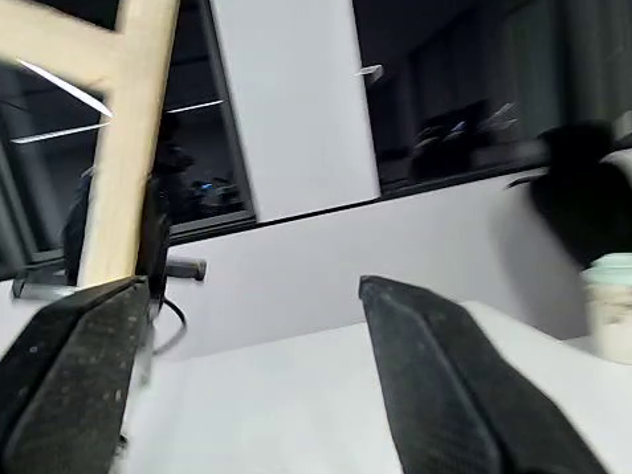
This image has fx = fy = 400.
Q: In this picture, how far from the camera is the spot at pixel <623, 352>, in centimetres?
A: 65.3 cm
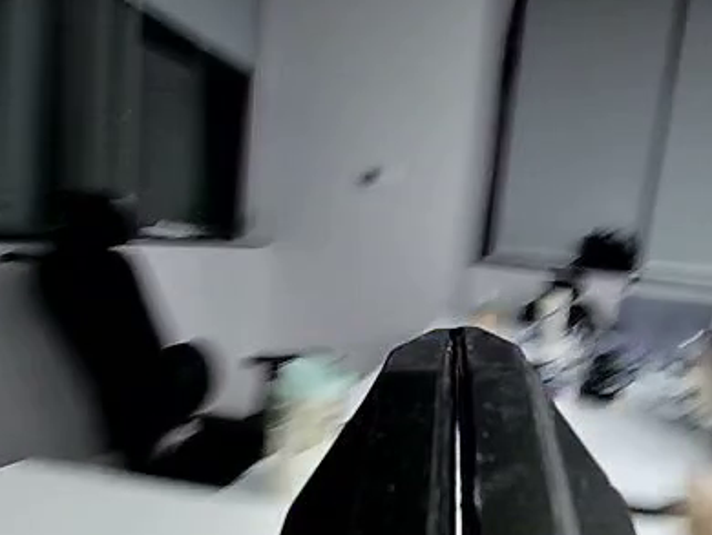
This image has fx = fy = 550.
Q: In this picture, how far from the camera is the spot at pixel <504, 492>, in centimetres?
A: 5.7 cm
